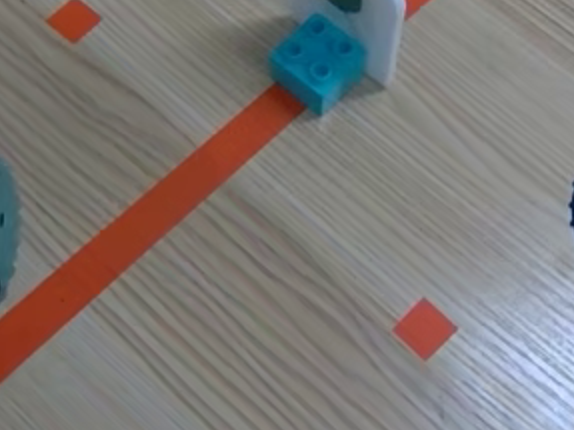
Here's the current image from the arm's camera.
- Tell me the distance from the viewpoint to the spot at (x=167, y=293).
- Estimated at 0.325m.
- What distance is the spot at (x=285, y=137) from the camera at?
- The spot at (x=285, y=137) sits about 0.355m away.
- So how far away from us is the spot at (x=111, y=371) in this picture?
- That's 0.313m.
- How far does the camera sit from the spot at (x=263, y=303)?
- Estimated at 0.324m.
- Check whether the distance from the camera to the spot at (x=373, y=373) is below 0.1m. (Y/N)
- N
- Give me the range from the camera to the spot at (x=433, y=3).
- Estimated at 0.387m.
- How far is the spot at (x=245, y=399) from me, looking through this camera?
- Roughly 0.309m from the viewpoint.
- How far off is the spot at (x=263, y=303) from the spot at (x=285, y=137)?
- ~0.078m
